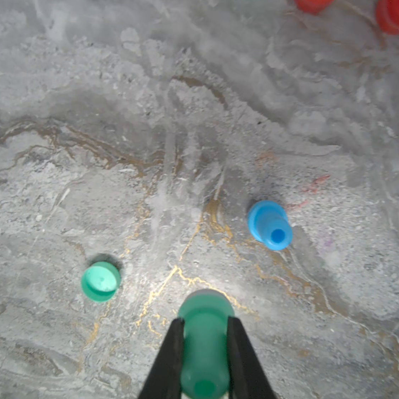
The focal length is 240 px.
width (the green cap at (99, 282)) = 0.026m
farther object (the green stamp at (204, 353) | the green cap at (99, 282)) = the green cap
